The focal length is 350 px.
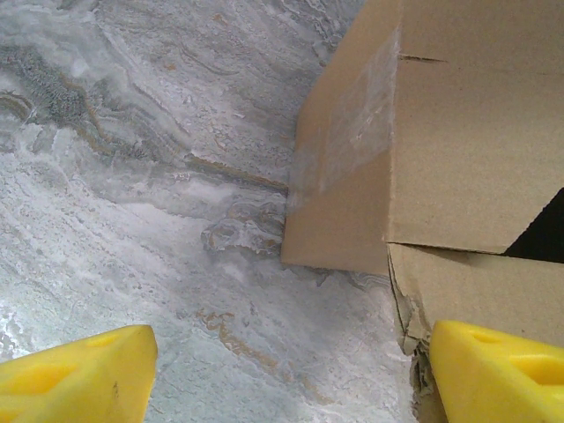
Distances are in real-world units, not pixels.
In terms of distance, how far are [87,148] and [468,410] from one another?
273 mm

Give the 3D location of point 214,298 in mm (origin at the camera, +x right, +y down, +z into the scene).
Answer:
(-53, 64, 257)

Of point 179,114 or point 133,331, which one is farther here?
point 179,114

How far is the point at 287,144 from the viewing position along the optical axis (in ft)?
0.95

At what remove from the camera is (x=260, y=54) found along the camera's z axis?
297 millimetres

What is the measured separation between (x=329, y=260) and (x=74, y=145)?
0.20 meters

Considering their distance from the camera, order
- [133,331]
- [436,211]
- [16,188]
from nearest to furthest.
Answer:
[133,331] < [436,211] < [16,188]

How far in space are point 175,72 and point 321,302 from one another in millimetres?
219

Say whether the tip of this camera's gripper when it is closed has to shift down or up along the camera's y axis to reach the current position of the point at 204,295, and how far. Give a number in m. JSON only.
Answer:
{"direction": "down", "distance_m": 0.027}

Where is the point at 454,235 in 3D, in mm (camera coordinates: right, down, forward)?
(54, 8, 111)

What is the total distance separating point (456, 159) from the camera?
11.6cm

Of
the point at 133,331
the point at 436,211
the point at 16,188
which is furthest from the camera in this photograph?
the point at 16,188

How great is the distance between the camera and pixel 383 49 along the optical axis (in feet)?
0.47

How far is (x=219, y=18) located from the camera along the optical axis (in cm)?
29.4

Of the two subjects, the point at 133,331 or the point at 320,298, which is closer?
the point at 133,331

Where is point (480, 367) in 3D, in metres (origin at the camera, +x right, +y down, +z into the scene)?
(0.039, 0.032, 0.069)

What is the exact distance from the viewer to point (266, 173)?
28.2cm

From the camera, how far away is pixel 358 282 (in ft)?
0.94

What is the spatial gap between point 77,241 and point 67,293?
0.04 metres

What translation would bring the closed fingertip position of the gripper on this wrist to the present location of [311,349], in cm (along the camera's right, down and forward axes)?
(1.8, 7.2, 17.5)

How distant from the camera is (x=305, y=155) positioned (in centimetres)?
24.7

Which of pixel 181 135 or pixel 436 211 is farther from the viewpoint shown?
pixel 181 135

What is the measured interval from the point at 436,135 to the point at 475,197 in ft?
0.08

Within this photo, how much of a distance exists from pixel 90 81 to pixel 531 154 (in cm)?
28.6

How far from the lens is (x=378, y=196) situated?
0.12m

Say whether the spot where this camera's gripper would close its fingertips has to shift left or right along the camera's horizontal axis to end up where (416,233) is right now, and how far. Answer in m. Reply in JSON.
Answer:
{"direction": "right", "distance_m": 0.041}

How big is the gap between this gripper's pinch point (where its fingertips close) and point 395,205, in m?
0.06
